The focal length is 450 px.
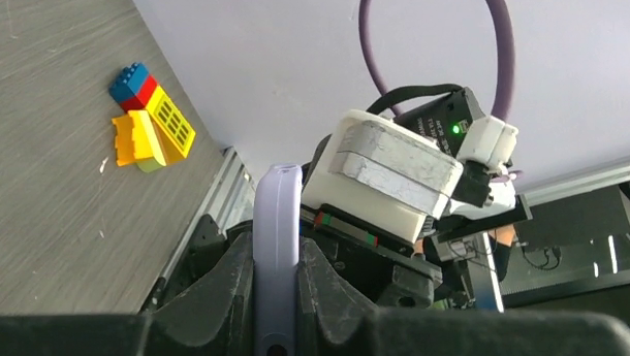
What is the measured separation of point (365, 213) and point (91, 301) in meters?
0.366

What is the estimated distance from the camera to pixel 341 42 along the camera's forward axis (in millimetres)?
748

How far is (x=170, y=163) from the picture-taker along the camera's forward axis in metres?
0.633

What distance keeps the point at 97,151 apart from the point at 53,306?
0.199 metres

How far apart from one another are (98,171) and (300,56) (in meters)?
0.394

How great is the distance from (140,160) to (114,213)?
89mm

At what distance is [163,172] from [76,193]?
0.563ft

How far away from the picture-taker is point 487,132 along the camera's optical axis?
24.1 centimetres

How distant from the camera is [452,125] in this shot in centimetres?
26.2

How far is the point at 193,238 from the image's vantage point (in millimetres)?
648

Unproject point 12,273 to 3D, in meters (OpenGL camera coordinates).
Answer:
(-0.270, -0.086, -0.375)

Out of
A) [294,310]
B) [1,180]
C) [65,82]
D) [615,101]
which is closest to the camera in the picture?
[294,310]

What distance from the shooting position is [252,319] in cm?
10.8

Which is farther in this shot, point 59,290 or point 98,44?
point 98,44

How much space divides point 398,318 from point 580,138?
0.899 metres

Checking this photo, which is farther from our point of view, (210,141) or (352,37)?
(210,141)

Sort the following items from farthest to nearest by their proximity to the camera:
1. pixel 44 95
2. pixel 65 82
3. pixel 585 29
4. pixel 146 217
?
pixel 585 29, pixel 146 217, pixel 65 82, pixel 44 95

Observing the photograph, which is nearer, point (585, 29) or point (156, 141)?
point (156, 141)

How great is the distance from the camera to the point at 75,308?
1.402ft

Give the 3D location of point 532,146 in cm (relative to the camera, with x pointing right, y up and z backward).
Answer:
(38.4, 5.6, -82.0)

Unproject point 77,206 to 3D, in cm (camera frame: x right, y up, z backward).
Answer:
(-26.0, -3.2, -46.8)

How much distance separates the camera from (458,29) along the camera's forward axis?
28.65 inches

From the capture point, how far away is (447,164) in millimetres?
188
